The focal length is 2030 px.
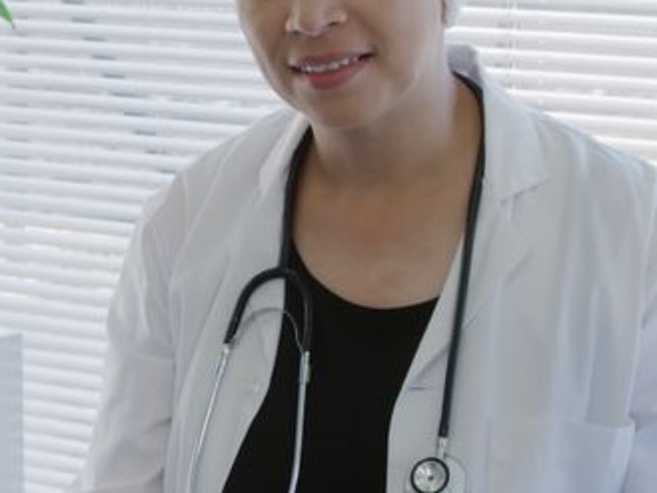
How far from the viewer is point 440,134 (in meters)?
2.17

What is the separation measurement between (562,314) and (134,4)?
182 cm

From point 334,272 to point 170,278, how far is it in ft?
0.66

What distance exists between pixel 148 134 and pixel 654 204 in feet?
5.69

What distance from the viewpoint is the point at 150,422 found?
7.20 ft

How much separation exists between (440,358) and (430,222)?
16cm

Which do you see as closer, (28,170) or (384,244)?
(384,244)

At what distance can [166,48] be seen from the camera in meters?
3.65

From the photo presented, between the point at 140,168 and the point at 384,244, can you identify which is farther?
the point at 140,168

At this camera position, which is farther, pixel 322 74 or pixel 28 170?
pixel 28 170

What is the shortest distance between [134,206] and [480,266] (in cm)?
175

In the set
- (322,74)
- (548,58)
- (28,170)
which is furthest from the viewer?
(28,170)

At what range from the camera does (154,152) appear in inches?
146

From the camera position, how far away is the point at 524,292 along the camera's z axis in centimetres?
208

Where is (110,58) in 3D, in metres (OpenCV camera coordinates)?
(-0.40, -0.35, 3.74)

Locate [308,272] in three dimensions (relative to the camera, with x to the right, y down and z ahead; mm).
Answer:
(-21, 27, 2150)

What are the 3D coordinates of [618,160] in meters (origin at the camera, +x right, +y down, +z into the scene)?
(0.30, -0.09, 2.16)

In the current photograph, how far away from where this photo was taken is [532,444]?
203 cm

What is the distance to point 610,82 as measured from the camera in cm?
319

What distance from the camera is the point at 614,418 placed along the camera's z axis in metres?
2.05

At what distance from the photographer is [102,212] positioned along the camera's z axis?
378 centimetres

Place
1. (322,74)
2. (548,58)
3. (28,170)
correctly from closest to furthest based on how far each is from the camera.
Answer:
(322,74) < (548,58) < (28,170)

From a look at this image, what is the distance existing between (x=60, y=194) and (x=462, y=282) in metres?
1.90
